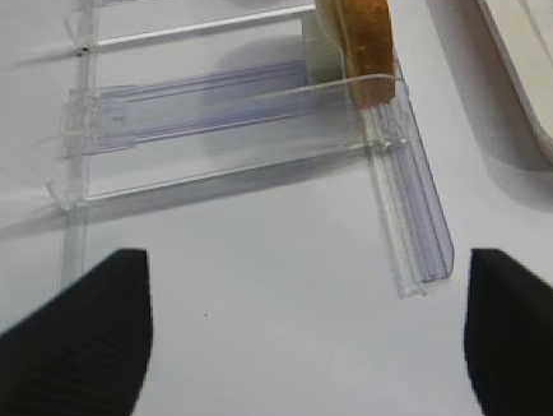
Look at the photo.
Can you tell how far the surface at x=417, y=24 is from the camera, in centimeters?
It's about 38.1 centimeters away.
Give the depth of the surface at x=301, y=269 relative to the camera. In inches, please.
That's 12.5 inches.
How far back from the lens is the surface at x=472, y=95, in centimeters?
35.1 centimeters from the camera.
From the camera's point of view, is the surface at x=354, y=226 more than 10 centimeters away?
yes
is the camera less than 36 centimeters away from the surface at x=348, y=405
yes
